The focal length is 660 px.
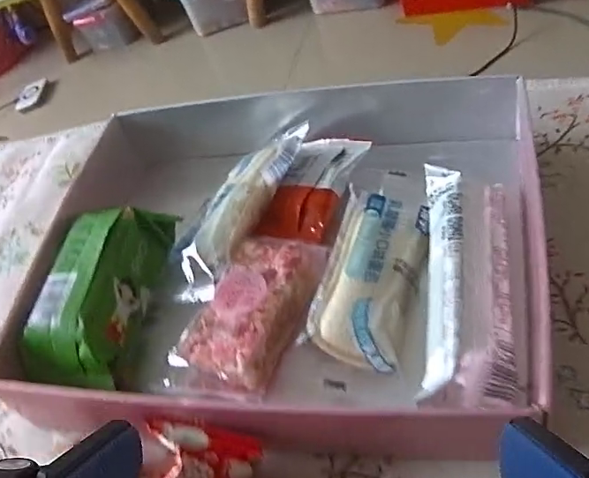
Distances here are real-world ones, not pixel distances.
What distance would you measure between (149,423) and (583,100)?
0.30m

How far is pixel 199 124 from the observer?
389mm

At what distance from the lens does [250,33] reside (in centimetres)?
118.3

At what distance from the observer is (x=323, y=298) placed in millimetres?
287

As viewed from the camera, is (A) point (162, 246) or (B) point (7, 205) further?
(B) point (7, 205)

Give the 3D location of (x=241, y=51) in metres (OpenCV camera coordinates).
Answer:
(-0.096, -0.335, 1.144)

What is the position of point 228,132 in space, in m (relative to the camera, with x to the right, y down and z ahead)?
(-0.040, -0.063, 0.389)

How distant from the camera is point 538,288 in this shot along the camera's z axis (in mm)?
243

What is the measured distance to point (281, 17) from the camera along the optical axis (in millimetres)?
1184

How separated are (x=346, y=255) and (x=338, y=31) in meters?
0.88

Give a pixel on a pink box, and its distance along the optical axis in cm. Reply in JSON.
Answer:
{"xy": [286, 431], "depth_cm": 24.4}

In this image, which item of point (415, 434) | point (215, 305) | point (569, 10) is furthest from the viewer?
point (569, 10)

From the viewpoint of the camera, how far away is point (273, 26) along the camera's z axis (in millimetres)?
1171

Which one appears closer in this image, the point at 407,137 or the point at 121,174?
the point at 407,137

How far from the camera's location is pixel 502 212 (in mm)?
291

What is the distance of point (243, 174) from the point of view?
0.35 m

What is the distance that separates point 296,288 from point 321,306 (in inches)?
0.70

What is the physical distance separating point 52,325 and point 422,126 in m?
0.22
